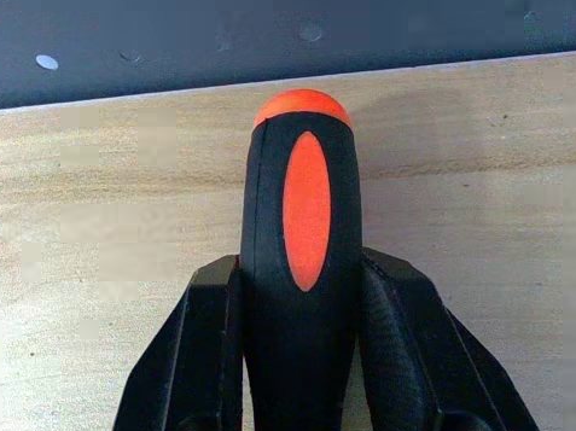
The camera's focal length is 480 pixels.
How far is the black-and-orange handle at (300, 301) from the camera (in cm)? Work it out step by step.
Real span ≈ 2.1 cm
Endpoints: (244, 301), (359, 301)
Span in pixels = 359 - 244 = 115 px
Distance from the camera = focal length · real span / span in pixels = 480 · 2.1 / 115 = 8.8 cm
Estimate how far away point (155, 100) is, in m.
0.140
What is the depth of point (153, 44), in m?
0.136
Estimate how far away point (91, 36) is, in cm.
13.5
